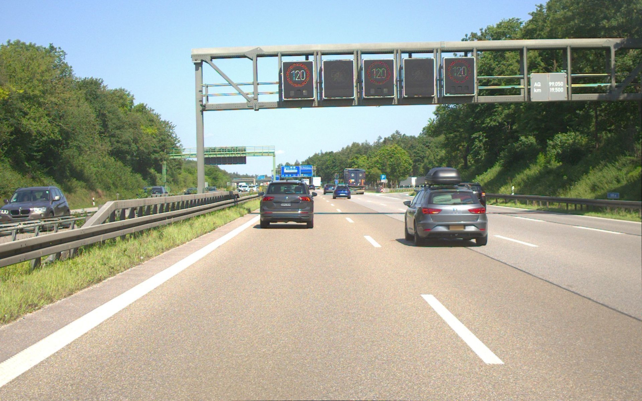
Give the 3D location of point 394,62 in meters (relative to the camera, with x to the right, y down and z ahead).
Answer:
(3.53, -6.23, 53.91)

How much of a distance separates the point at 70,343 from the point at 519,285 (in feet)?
26.2

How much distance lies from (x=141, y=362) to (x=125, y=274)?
29.6 feet

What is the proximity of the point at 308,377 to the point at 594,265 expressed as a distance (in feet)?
40.8

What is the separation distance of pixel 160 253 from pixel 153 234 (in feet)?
7.53

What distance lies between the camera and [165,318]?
41.7 feet

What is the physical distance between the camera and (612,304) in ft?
46.5

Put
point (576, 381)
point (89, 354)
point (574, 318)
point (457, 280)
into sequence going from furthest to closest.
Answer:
point (457, 280) → point (574, 318) → point (89, 354) → point (576, 381)

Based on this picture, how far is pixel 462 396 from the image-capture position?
813 centimetres

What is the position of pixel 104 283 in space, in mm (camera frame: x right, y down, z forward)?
(-3156, 1269, 16881)

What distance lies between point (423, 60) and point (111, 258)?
3669 cm

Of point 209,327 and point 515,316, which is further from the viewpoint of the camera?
point 515,316

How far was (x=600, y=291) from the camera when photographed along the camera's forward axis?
1571 cm

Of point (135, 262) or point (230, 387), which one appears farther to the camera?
point (135, 262)

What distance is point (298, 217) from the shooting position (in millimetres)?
36380

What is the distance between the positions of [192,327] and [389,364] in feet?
10.2

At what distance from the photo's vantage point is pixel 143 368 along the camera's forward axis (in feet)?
30.7

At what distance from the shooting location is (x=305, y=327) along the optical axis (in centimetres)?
1219

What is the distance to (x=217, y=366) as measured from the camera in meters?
9.41

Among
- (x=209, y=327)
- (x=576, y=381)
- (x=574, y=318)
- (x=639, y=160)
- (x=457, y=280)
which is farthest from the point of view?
(x=639, y=160)

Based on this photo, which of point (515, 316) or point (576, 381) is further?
point (515, 316)

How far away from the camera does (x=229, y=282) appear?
17.3m

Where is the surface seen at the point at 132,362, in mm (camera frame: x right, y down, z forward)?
(-1571, 1393, 9649)
